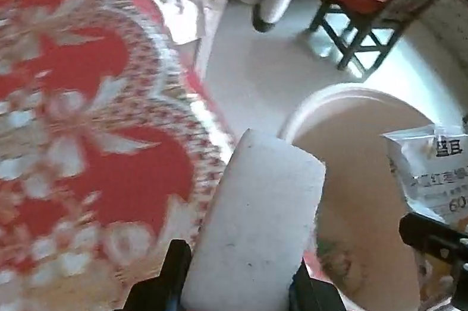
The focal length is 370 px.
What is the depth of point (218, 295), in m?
0.09
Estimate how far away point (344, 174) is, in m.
0.49
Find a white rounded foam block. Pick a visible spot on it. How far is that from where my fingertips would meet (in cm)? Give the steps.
Where the fingertips would meet: at (232, 261), depth ≈ 13.1 cm
White rounded foam block: at (256, 231), depth ≈ 10.0 cm
Ahead = object depth − fingertip depth = 10.0 − 13.1 = -3.1 cm
Right of the fingertips ≈ 0.7 cm
Down from the fingertips ≈ -1.7 cm
Straight-line distance = √(ahead² + right² + down²) = √((-3.1)² + 0.7² + (-1.7)²) = 3.6 cm
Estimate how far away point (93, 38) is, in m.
0.26
